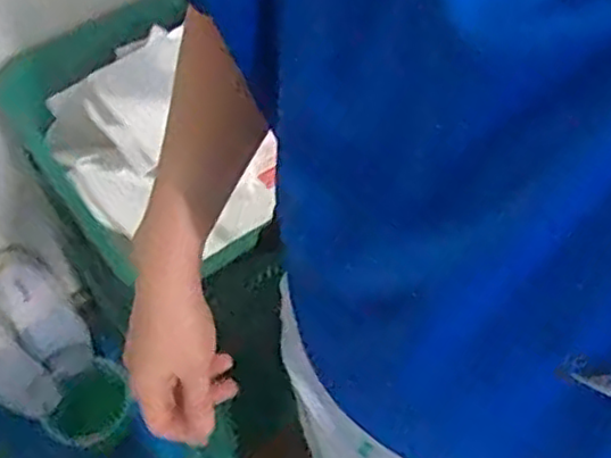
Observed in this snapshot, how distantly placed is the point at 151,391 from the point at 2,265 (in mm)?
741

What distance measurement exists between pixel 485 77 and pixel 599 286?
6.5 centimetres

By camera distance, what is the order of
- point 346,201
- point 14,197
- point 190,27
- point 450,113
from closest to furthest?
point 450,113 → point 346,201 → point 190,27 → point 14,197

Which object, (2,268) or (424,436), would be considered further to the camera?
(2,268)

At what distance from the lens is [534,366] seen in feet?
0.821

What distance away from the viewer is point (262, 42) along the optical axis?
0.309 metres

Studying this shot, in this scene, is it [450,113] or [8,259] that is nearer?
[450,113]

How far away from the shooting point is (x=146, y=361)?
20.35 inches

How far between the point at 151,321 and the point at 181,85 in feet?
0.513

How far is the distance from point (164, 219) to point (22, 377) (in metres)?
0.832

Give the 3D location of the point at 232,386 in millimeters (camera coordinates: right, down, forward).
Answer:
(-52, 114, 556)

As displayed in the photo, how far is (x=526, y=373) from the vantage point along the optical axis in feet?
0.842

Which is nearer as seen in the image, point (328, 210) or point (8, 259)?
point (328, 210)

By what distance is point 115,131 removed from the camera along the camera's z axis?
91.8 cm

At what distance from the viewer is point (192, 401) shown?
529mm

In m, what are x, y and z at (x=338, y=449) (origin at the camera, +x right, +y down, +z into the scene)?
(0.023, 0.155, 0.546)

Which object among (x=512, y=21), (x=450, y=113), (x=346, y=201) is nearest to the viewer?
(x=512, y=21)

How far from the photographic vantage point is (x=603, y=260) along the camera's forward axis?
0.670 feet

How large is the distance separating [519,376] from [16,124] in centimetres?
84.9

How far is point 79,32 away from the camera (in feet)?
3.145

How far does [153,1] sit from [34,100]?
196 millimetres

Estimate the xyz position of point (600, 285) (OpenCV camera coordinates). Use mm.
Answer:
(78, 15, 209)

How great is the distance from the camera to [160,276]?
0.510 metres
